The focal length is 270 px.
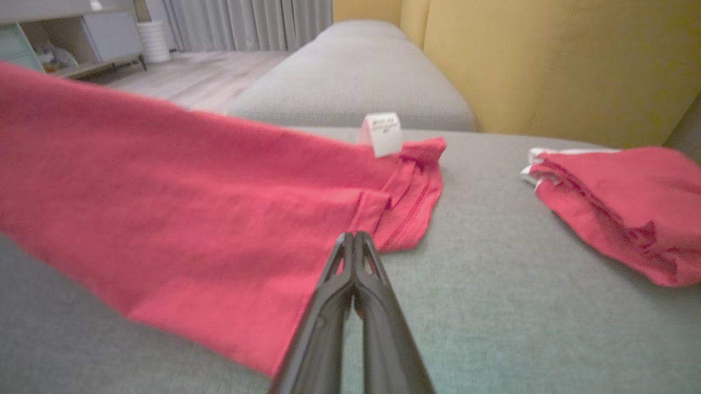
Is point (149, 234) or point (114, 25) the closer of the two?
point (149, 234)

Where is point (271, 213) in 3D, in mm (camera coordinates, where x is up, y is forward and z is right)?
(3, 165, -49)

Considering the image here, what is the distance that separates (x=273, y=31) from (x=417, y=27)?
7.828 feet

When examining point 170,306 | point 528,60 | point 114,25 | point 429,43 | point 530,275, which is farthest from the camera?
point 114,25

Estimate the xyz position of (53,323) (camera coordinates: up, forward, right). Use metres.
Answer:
(-0.059, 0.142, -0.166)

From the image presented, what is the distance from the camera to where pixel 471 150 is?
1.010ft

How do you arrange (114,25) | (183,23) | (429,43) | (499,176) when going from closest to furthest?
(499,176), (429,43), (114,25), (183,23)

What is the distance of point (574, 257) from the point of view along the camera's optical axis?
18.1cm

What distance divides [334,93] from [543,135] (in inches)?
16.17

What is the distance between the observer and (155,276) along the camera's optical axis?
14.3 centimetres

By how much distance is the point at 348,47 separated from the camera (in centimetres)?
96.8

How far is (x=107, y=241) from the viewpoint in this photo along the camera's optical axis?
0.143 metres

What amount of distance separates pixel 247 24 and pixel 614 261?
390.3 cm

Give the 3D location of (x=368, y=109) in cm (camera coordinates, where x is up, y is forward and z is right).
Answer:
(21.8, 53.7, 3.6)

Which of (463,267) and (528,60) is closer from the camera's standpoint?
(463,267)

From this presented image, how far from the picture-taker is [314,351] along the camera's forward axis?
0.061 meters

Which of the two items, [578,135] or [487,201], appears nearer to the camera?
[487,201]

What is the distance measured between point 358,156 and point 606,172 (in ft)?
0.634

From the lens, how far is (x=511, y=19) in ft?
1.658

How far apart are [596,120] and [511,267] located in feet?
1.534

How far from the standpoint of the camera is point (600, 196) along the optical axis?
184mm

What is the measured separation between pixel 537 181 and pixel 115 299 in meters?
0.320

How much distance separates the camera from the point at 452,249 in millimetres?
182
